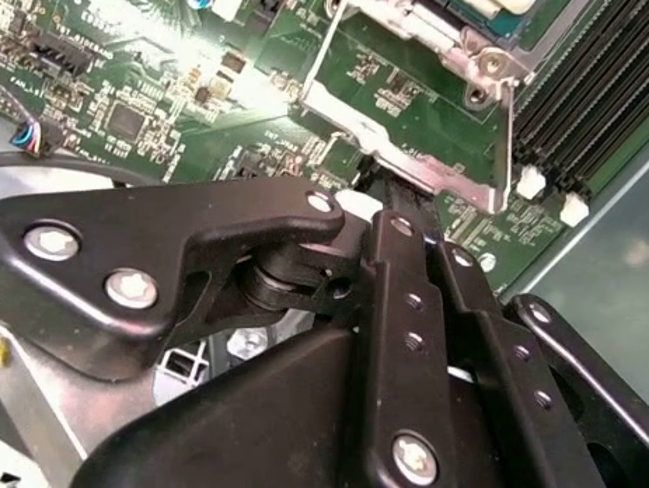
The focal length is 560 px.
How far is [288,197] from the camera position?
11.5 centimetres

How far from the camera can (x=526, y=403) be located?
0.084 metres

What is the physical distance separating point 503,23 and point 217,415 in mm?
154

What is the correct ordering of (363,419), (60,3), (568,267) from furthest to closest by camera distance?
1. (568,267)
2. (60,3)
3. (363,419)

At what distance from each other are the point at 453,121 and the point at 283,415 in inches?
5.87

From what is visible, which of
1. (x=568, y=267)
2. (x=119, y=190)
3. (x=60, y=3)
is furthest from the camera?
(x=568, y=267)

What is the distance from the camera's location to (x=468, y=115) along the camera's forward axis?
194 millimetres

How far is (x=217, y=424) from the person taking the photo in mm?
66

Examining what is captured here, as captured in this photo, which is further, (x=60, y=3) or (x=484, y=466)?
(x=60, y=3)

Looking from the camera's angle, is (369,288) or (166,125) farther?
(166,125)

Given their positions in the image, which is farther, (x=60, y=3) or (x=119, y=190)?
(x=60, y=3)

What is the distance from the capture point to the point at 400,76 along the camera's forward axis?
18.8 centimetres

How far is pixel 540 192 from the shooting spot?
0.638ft

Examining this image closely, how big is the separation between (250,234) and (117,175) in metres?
0.124

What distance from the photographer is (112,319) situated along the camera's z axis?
0.224ft

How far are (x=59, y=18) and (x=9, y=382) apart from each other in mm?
149

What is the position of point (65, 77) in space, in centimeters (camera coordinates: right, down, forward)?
(-9.0, -5.8, 19.4)

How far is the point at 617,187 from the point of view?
200 mm

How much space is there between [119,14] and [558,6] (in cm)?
14.2

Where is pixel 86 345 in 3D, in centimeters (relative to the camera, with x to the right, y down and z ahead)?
(-2.9, 1.2, 7.0)

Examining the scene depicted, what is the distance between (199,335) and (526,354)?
2.36 inches

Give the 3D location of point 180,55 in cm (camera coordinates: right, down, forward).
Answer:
(-4.9, -6.4, 18.8)

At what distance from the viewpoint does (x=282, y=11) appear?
17.9 centimetres
